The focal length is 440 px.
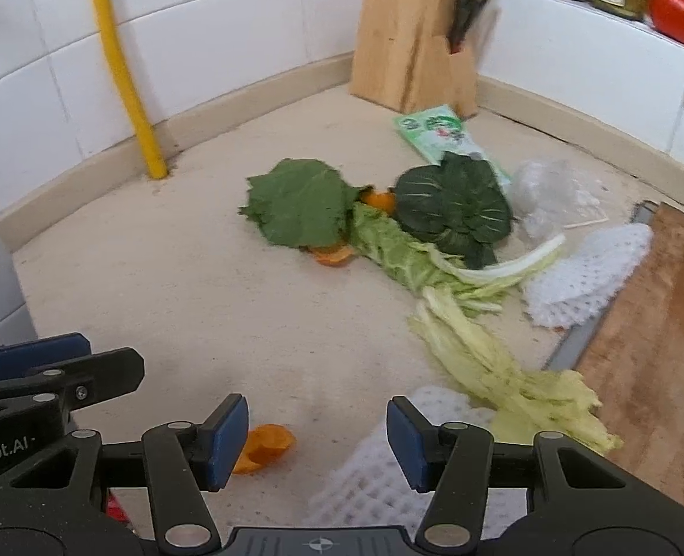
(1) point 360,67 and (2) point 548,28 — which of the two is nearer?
(2) point 548,28

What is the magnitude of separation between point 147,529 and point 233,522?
50 mm

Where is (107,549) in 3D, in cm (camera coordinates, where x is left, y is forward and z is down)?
(3.3, 4.6, 3.8)

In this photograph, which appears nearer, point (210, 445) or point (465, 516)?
point (465, 516)

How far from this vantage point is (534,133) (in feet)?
1.575

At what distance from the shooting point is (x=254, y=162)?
0.444 metres

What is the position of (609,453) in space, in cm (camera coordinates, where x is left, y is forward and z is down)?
(-14.2, 18.4, 8.9)

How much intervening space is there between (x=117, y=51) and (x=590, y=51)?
507mm

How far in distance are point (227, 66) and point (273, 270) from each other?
0.308m

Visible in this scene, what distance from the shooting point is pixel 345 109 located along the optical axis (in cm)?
53.0

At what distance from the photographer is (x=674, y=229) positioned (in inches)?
12.23

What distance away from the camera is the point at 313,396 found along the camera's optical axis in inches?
9.73

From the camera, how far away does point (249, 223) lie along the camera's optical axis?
0.368 m

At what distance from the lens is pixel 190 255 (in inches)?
13.50

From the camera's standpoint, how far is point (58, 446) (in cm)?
7.4

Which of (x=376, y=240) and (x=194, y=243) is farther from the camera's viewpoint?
(x=194, y=243)

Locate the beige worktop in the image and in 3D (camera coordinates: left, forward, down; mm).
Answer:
(180, 283), at (124, 320, 3)

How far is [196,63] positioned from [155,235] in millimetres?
226

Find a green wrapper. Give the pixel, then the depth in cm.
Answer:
(439, 133), 43.8 cm
